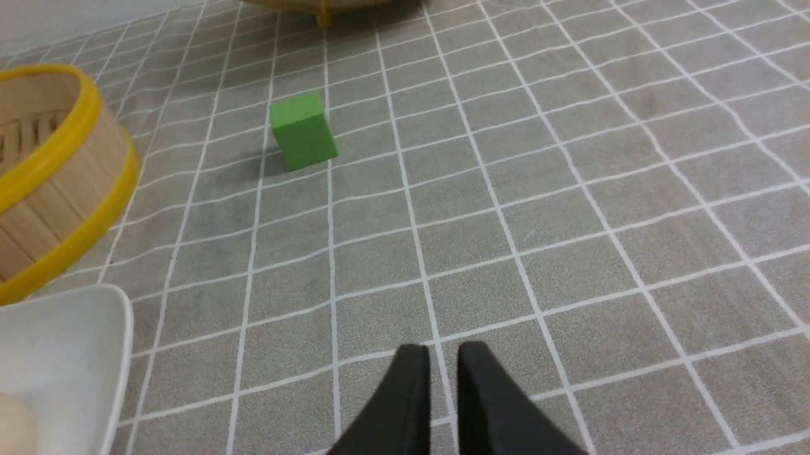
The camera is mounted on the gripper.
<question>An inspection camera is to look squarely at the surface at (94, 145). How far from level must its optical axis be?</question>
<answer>2°</answer>
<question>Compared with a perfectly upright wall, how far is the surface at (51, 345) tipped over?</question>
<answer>69°</answer>
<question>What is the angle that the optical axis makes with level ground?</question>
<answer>41°</answer>
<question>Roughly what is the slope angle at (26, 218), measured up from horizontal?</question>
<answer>88°</answer>
